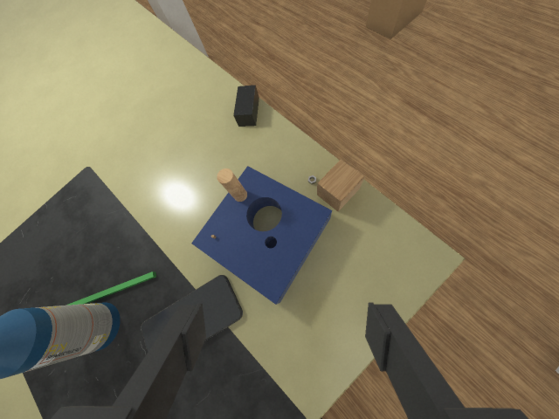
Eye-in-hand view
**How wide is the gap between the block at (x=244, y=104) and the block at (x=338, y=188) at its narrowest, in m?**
About 0.185 m

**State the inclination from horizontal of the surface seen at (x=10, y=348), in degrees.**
About 57 degrees

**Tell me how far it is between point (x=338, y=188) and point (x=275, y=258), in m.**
About 0.134 m

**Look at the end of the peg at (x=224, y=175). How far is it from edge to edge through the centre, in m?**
About 0.022 m

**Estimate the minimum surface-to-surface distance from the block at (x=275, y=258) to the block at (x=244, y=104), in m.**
About 0.111 m

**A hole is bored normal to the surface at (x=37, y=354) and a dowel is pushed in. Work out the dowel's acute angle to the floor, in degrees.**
About 0 degrees

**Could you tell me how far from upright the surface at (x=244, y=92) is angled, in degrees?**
About 90 degrees

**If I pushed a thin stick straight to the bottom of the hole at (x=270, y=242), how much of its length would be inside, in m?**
About 0.023 m

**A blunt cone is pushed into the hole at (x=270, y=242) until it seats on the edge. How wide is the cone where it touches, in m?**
About 0.017 m

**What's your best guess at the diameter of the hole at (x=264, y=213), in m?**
About 0.054 m

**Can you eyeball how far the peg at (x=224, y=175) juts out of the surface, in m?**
About 0.065 m

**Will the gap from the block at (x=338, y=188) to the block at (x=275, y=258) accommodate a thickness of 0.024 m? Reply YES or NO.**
NO

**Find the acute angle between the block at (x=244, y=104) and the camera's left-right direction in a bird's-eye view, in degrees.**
About 87 degrees

